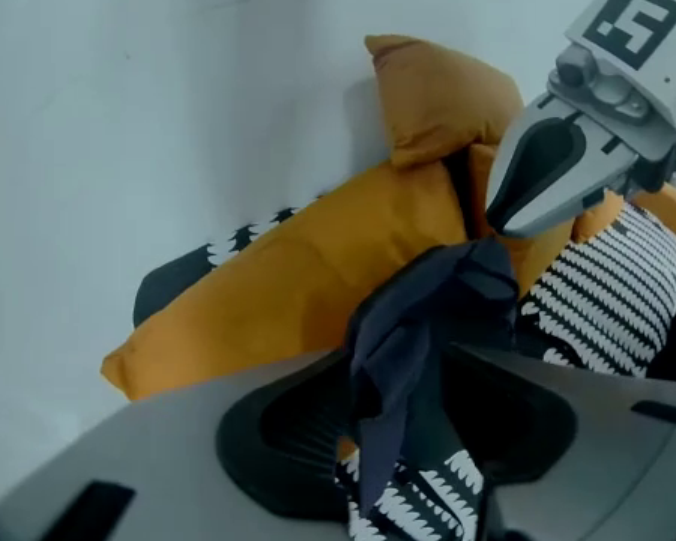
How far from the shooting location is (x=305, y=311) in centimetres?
22.6

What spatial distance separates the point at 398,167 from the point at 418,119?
0.06 metres

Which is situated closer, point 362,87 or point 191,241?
point 362,87

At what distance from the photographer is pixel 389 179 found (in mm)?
253

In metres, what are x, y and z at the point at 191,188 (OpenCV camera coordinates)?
(-0.196, -0.100, 0.273)

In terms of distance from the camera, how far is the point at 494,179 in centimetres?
13.8

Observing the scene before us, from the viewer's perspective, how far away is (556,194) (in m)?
0.10

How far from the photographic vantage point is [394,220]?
247mm

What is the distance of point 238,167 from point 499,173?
30.2 centimetres

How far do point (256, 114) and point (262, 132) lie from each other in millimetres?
24

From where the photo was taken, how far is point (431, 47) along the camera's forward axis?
16.7cm

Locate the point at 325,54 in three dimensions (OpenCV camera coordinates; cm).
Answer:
(-3.2, -27.1, 21.8)

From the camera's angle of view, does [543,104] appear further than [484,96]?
No

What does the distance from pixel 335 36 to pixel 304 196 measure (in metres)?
0.23

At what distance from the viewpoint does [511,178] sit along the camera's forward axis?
4.99 inches

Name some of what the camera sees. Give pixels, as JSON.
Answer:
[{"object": "pale wall", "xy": [212, 8]}]

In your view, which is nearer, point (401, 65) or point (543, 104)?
point (543, 104)

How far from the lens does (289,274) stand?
0.23 meters
